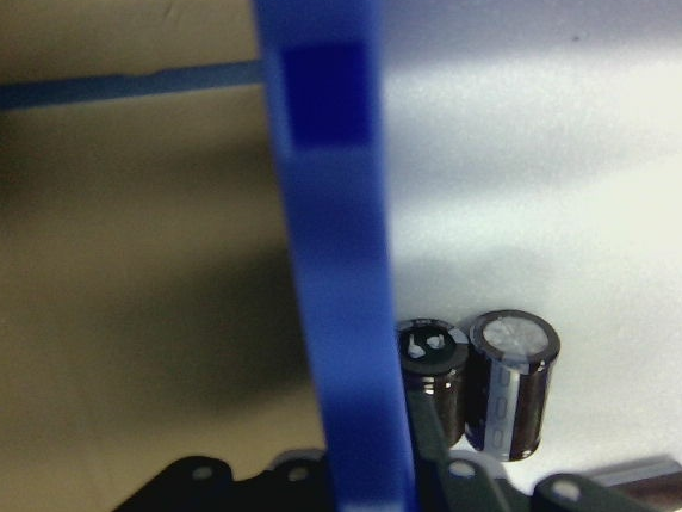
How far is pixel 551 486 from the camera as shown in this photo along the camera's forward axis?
0.10 metres

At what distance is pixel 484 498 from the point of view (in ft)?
0.33

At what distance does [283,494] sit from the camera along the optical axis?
10.6 centimetres

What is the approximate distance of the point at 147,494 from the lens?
104 millimetres

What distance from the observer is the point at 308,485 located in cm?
11.0

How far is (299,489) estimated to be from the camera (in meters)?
0.11

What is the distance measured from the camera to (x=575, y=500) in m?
0.10
